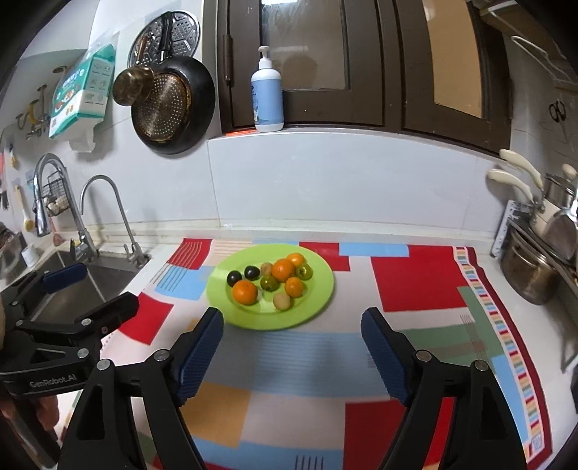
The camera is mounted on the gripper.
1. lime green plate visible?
Yes.
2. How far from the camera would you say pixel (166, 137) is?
35.8 centimeters.
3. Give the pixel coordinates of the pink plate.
Not in this picture.
